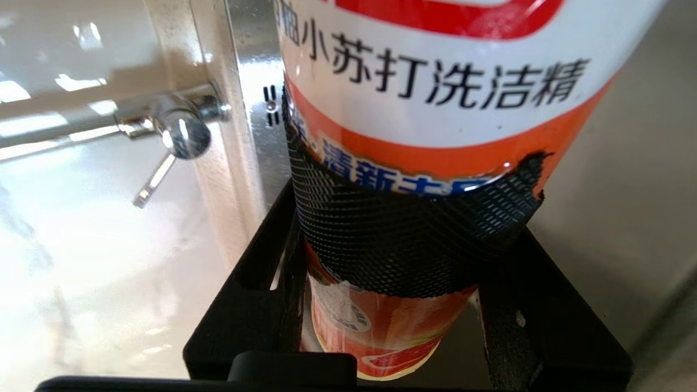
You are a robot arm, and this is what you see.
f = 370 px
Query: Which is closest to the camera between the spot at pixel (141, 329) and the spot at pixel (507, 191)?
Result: the spot at pixel (507, 191)
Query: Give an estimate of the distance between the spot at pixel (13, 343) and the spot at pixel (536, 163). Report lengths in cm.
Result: 71.5 cm
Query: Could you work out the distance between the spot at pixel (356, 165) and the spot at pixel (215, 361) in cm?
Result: 4.7 cm
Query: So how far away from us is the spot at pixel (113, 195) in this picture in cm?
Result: 49.1 cm
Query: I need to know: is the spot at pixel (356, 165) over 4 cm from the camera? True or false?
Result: true
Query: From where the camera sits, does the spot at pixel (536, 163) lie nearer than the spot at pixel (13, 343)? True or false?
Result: true
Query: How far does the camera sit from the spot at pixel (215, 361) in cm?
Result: 7.1 cm
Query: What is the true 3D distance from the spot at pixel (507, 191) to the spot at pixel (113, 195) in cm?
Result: 54.7 cm
